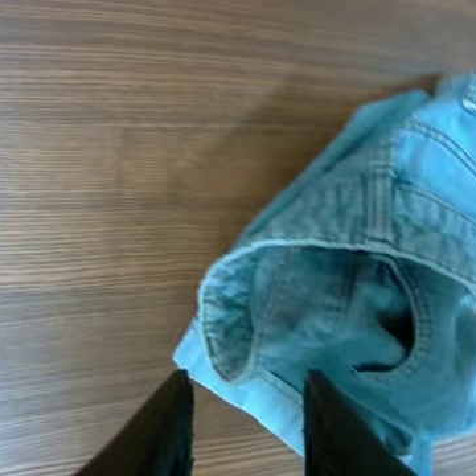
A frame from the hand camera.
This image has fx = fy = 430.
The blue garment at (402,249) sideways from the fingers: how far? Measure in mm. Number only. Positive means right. 79
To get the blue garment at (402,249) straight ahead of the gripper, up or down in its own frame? down
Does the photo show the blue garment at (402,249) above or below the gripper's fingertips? above
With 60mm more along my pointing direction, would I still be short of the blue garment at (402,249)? yes
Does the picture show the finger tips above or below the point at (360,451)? above
